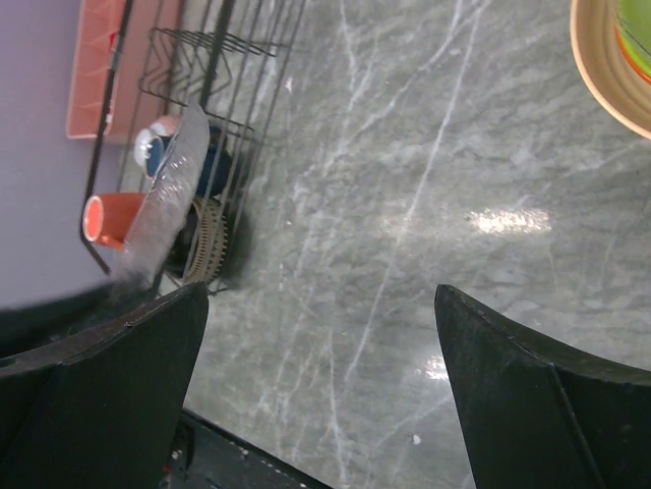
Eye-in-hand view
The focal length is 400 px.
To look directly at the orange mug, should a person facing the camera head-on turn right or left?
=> right
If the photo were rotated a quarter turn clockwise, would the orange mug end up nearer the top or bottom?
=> top
